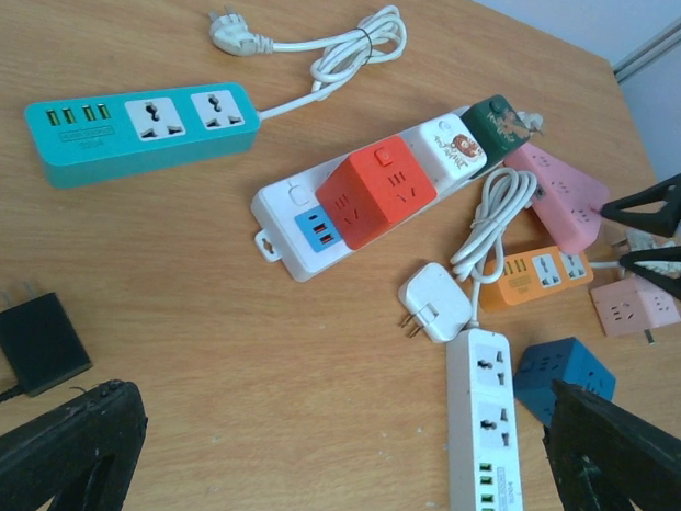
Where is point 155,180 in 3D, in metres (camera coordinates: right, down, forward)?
(-0.142, -0.058, 0.328)

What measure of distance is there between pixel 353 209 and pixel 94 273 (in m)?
0.185

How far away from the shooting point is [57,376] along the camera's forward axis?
23.7 cm

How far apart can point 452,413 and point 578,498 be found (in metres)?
0.302

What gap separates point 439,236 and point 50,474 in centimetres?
40.7

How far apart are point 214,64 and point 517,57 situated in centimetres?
48.0

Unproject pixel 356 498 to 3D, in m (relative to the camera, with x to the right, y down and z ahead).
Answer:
(0.012, 0.178, 0.312)

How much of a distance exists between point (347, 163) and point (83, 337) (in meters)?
0.208

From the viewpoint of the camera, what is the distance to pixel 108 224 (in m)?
0.301

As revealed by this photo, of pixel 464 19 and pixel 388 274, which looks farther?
pixel 464 19

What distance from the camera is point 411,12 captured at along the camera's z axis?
1.850 ft

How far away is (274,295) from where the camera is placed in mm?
340

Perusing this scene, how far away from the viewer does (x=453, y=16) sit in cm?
60.6

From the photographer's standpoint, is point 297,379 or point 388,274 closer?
point 297,379

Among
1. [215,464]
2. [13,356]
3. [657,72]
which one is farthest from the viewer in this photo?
[657,72]

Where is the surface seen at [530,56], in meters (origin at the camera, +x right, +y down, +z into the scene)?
(0.298, -0.313, 0.669)

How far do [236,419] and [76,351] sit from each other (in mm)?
111

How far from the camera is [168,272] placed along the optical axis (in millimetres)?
309

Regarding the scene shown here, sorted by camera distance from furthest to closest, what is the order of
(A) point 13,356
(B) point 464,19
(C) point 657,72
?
1. (C) point 657,72
2. (B) point 464,19
3. (A) point 13,356

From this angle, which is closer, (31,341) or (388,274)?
(31,341)

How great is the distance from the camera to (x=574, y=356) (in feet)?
1.254

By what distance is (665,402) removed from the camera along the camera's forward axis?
1.688 ft

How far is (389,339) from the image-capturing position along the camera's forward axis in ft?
1.222
